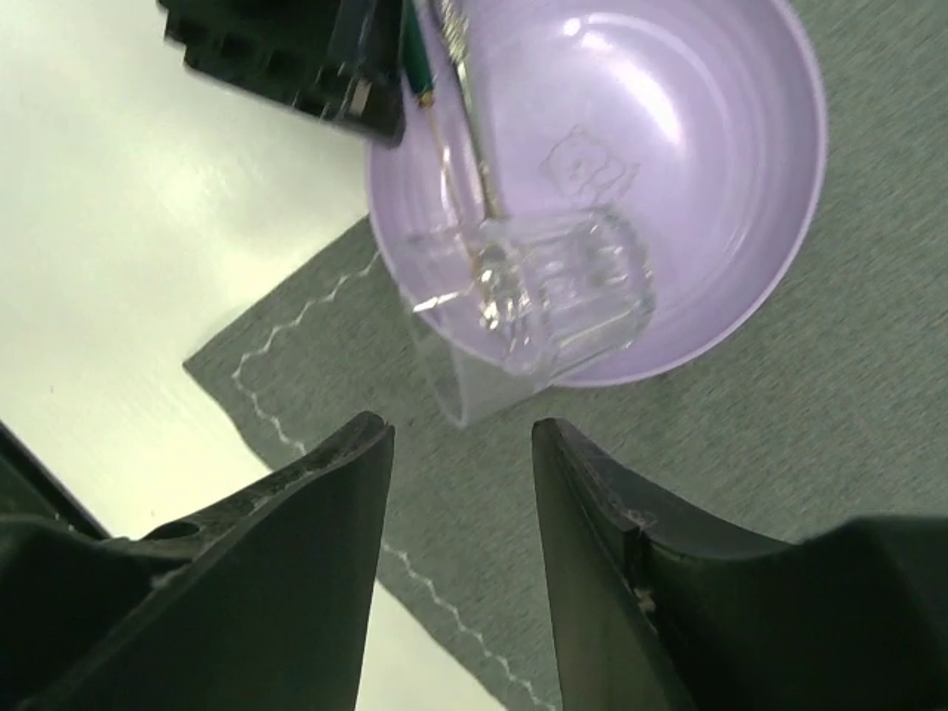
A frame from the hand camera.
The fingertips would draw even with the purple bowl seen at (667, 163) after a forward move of 16.7 cm.
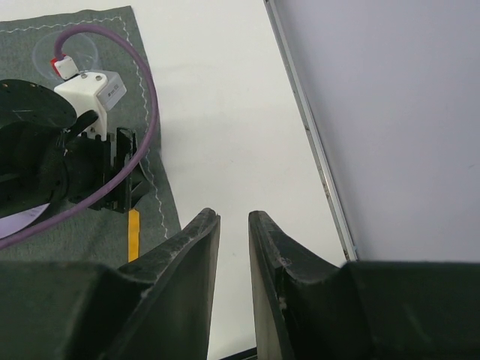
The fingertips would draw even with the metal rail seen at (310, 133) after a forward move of 33.0 cm.
